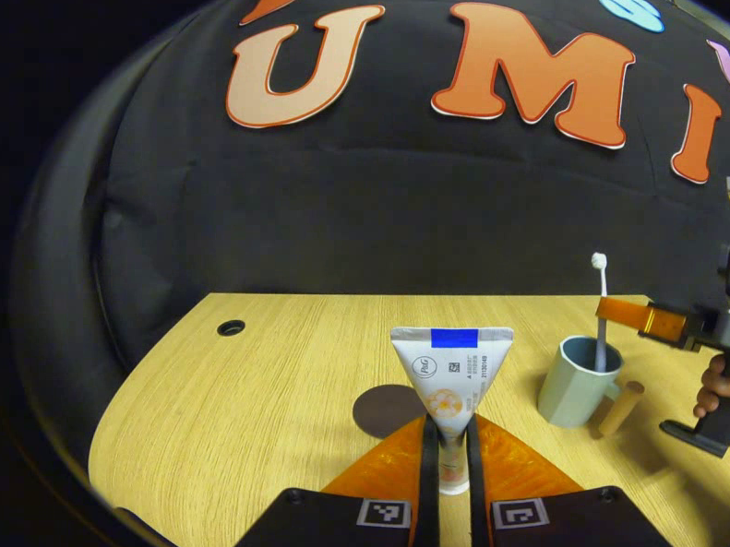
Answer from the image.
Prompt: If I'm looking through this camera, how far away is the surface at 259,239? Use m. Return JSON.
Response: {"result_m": 0.734}

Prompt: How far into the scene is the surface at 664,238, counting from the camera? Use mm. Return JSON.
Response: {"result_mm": 535}

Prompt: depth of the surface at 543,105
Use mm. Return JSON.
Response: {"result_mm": 464}

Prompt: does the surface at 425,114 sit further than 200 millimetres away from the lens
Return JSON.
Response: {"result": true}

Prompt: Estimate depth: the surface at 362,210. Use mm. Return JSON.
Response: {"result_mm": 661}

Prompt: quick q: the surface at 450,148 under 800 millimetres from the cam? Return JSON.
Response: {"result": true}

